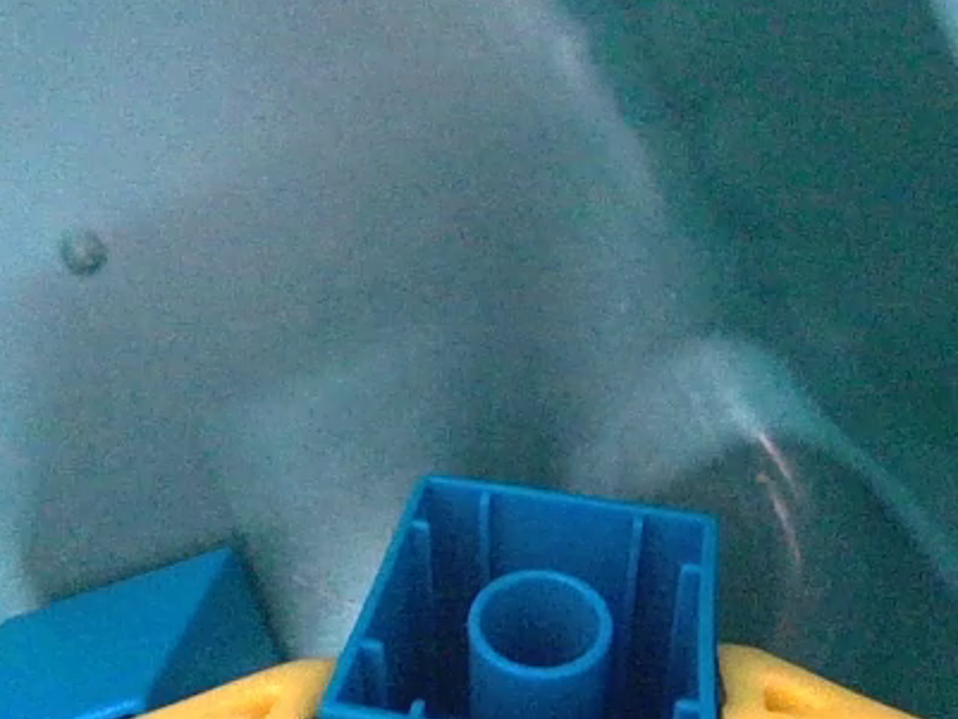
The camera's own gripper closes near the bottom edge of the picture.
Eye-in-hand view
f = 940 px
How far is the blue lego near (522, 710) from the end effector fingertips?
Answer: Around 0.4 in to the blue lego near (522, 710).
